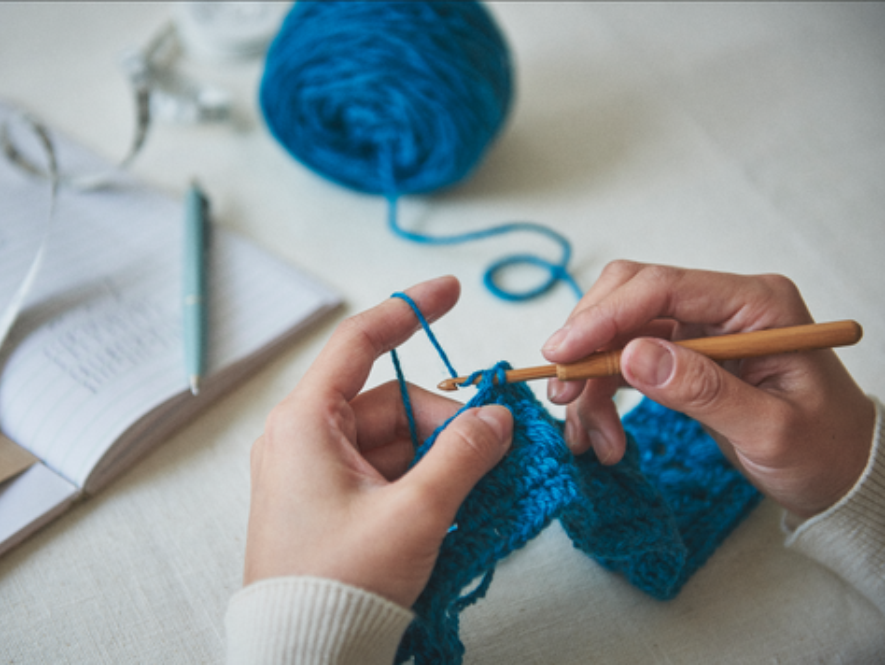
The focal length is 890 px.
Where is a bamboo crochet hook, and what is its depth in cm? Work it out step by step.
Position in the image: (704, 344)
Opposite edges: (439, 385), (861, 333)
Apparent span = √((861 - 439)² + (385 - 333)²) = 425 px
True span ≈ 14.0 cm
Distance from the camera = focal length × true span / apparent span = 890 × 14.0 / 425 = 29.3 cm
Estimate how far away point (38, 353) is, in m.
0.377
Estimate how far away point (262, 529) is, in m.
0.264
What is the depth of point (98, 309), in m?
0.398
